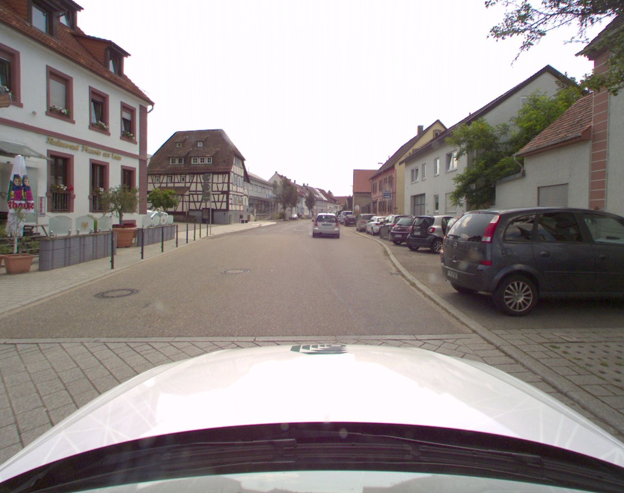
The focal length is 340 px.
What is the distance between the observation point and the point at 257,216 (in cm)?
6755

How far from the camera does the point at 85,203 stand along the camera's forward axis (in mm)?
15460

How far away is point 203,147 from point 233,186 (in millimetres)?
7027

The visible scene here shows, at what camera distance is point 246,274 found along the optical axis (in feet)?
28.5

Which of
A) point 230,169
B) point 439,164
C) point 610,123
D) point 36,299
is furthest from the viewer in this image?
point 230,169

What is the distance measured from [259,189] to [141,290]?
64.9 meters

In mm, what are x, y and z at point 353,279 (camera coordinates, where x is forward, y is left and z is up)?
(8255, -998, -758)

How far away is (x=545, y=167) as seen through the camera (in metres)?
13.9

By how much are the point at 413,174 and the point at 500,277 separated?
30195mm

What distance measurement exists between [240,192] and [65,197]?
32.7m

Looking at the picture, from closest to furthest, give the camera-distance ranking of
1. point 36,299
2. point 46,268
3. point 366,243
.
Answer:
point 36,299 → point 46,268 → point 366,243

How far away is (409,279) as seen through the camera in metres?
8.10

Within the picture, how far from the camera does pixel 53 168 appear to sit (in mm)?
13896

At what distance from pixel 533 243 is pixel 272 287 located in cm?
474

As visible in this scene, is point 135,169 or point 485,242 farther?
point 135,169

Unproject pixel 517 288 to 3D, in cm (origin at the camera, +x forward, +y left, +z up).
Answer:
(508, -303, -59)

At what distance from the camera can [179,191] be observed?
4235 centimetres

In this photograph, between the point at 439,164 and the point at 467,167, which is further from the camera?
the point at 439,164

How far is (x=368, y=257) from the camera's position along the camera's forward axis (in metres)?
12.2

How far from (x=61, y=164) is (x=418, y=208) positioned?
91.0 ft

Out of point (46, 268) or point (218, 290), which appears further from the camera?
point (46, 268)

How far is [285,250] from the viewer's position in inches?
562

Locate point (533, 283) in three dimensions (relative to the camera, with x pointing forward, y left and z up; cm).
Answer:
(526, -339, -54)
